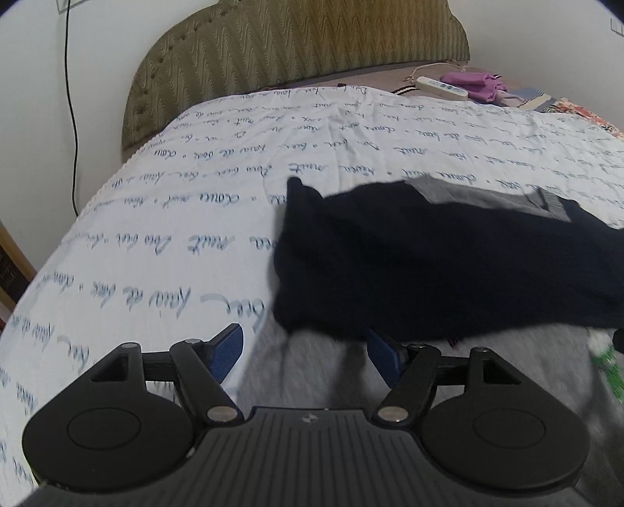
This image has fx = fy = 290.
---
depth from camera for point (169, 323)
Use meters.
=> About 0.20 meters.
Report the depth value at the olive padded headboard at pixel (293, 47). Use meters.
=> About 0.78 meters.
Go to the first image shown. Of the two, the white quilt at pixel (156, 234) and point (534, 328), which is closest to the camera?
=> Point (534, 328).
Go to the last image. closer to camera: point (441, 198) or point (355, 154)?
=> Point (441, 198).
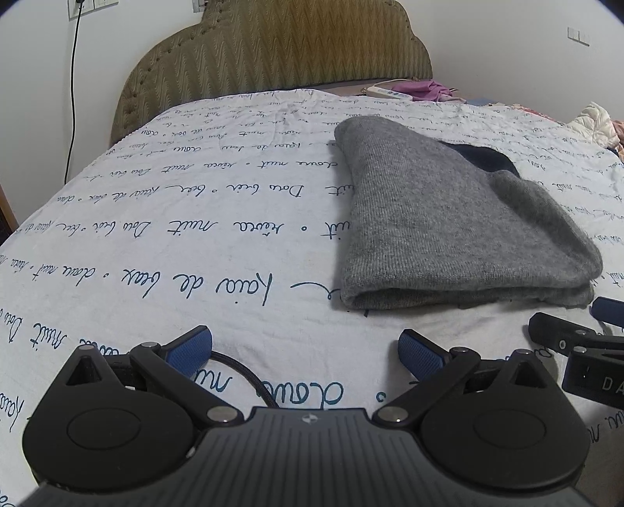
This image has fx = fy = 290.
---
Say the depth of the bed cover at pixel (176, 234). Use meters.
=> About 0.23 meters.
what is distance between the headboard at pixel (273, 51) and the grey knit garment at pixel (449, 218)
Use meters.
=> About 1.12 meters.
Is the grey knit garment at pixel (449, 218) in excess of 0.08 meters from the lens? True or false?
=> True.
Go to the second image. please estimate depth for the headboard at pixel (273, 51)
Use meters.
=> About 0.93 meters.
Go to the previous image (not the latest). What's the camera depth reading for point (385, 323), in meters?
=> About 0.18 meters.
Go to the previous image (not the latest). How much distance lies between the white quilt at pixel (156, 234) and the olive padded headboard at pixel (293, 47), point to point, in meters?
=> About 0.86 meters.
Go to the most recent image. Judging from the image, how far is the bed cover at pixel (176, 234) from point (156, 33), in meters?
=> About 0.93 meters.
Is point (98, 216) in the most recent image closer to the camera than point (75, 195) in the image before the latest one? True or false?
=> True.
